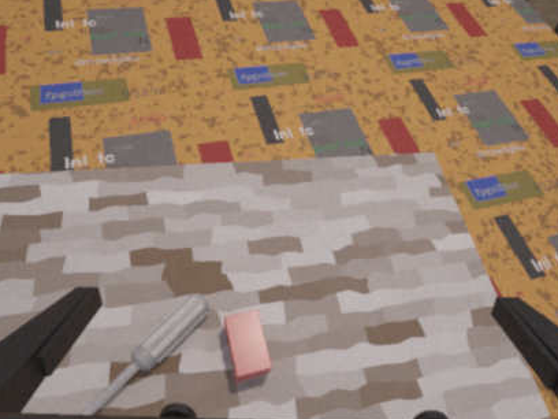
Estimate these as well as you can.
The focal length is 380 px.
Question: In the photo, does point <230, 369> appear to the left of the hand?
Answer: yes

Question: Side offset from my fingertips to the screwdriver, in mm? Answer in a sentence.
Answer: Seen from the wrist camera, the screwdriver is offset from the fingertips by 86 millimeters to the left.

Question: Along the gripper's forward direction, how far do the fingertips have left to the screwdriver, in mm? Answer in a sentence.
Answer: The fingertips would draw even with the screwdriver after a forward move of 101 millimeters.

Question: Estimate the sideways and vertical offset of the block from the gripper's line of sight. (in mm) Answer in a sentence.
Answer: To point right at the block, I need to shift 28 millimeters to the left and 109 millimeters down.

